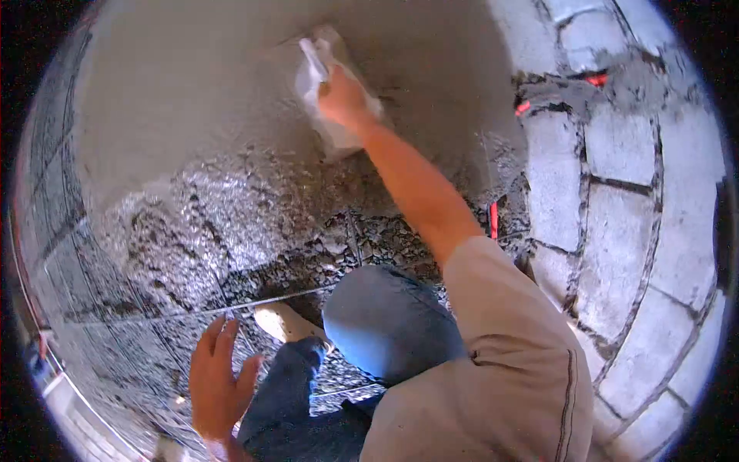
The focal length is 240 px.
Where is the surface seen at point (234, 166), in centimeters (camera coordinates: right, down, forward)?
(-29.4, -14.9, 43.3)

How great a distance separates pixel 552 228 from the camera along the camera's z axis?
53.4 cm

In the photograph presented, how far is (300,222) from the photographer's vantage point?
20.85 inches

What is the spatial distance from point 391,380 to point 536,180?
0.630 m

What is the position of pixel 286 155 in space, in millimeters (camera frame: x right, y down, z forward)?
(-173, -166, 446)

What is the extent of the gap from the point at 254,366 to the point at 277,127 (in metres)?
0.428

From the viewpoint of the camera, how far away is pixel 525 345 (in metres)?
0.141

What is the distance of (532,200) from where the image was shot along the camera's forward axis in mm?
591

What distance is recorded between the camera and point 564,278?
20.31 inches

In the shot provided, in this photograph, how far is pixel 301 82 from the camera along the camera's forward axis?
394 millimetres

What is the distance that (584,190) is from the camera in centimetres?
39.2

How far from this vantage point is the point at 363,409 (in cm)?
38.2

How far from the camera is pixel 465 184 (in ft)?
1.926

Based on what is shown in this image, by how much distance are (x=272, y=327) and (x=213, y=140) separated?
506 millimetres

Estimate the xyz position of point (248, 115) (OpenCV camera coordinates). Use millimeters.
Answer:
(-253, -252, 399)
